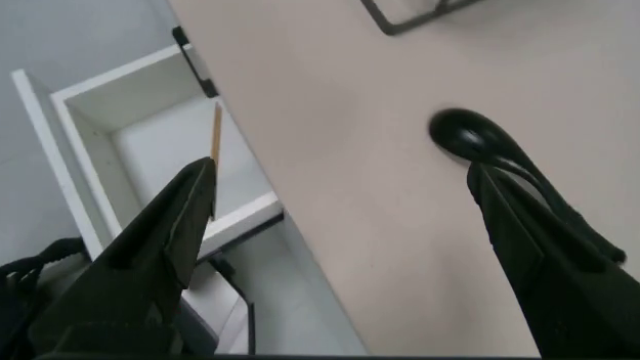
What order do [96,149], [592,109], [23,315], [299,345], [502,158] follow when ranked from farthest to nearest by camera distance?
[299,345] > [23,315] > [96,149] > [592,109] > [502,158]

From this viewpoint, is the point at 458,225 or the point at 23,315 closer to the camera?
the point at 458,225

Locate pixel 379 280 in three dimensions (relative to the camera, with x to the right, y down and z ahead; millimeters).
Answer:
(41, 70, 231)

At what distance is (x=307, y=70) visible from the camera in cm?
26.9

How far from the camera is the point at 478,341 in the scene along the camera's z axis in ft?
0.76

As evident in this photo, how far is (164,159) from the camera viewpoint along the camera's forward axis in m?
0.65

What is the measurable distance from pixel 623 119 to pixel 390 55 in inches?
9.18

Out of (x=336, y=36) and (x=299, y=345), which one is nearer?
(x=336, y=36)

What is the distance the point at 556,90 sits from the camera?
308mm

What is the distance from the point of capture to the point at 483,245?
0.25 metres

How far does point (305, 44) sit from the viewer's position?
0.28m

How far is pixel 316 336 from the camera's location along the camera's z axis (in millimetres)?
906

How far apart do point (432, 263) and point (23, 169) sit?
1227 millimetres

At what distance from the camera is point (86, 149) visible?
1.712ft

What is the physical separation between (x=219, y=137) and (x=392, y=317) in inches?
21.14

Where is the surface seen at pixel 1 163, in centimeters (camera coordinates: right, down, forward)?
(-95.3, -5.1, 98.7)

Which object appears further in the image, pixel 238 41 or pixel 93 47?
pixel 93 47

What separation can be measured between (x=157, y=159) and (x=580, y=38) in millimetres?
668

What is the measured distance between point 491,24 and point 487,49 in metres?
0.03

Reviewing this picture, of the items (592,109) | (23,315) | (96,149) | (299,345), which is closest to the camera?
(592,109)

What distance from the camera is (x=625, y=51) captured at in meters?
0.34

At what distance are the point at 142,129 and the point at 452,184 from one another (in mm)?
609

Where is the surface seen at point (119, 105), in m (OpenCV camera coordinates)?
(-0.362, -0.134, 0.597)
